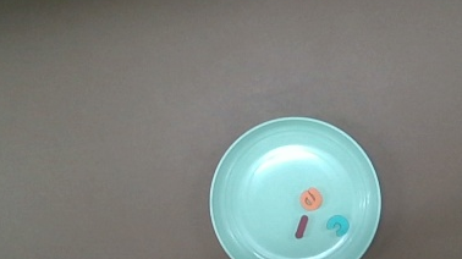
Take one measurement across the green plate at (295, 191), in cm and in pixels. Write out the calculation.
Real span ≈ 19.7 cm
Edges: (210, 202), (380, 202)
Span in the image = 380 - 210 = 170 px
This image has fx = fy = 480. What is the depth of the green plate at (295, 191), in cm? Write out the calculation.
Distance = focal length × real span / span in the image = 480 × 19.7 / 170 = 55.6 cm
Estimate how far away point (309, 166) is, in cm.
56.4
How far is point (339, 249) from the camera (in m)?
0.560
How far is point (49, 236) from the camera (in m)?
0.578
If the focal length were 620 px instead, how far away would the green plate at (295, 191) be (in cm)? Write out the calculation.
Distance = focal length × real span / span in the image = 620 × 19.7 / 170 = 71.8 cm
